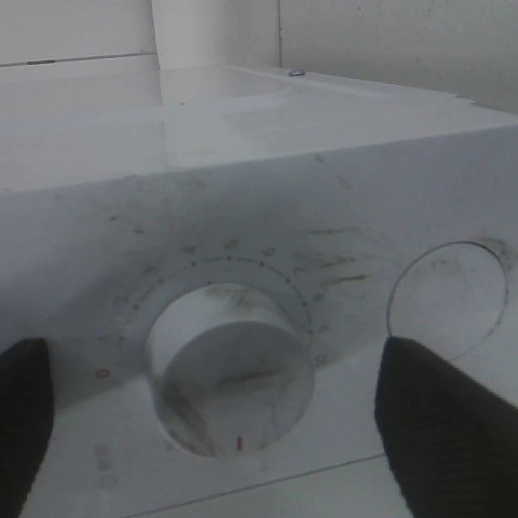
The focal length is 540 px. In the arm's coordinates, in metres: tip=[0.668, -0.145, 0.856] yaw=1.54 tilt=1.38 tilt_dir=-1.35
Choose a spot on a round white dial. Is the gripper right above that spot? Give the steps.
Round white dial: pixel (230, 362)
Going straight down, the gripper lands at: (211, 377)
Gap right in the image: about 0.002 m
Gap up in the image: about 0.006 m
Image right, in the arm's axes = (cos(yaw), sin(yaw)) = (cos(1.54), sin(1.54)) = (0.031, 1.000)
Image up, in the arm's axes = (-sin(yaw), cos(yaw)) = (-1.000, 0.031)
Move = gap right * image right + gap up * image up = 0.002 * (0.031, 1.000) + 0.006 * (-1.000, 0.031) = (-0.006, 0.002) m
New position = tip + move = (0.668, -0.145) + (-0.006, 0.002) = (0.662, -0.143) m
Distance to move = sqrt((-0.006)^2 + 0.002^2) = 0.006 m
Lined up (within 0.02 m)? 0.006 < 0.02, so yes
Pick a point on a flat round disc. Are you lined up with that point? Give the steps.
Flat round disc: pixel (448, 298)
Going straight down, the gripper lands at: (211, 377)
Gap right in the image: about -0.014 m (measured in the arm's xy plane; from this camera angle, the point appears right of the landing spot)
Gap up in the image: about 0.001 m
Image right, in the arm's axes = (cos(yaw), sin(yaw)) = (cos(1.54), sin(1.54)) = (0.031, 1.000)
Image up, in the arm's axes = (-sin(yaw), cos(yaw)) = (-1.000, 0.031)
Move = gap right * image right + gap up * image up = -0.014 * (0.031, 1.000) + 0.001 * (-1.000, 0.031) = (-0.001, -0.014) m
New position = tip + move = (0.668, -0.145) + (-0.001, -0.014) = (0.667, -0.159) m
Distance to move = sqrt((-0.001)^2 + (-0.014)^2) = 0.014 m
Lined up (within 0.02 m)? 0.014 < 0.02, so yes
